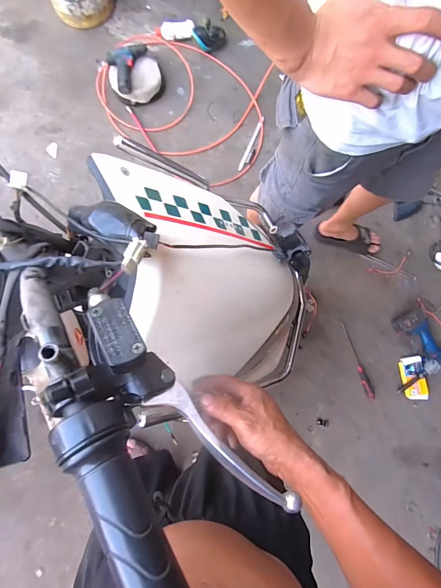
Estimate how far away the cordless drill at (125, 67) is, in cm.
137.1
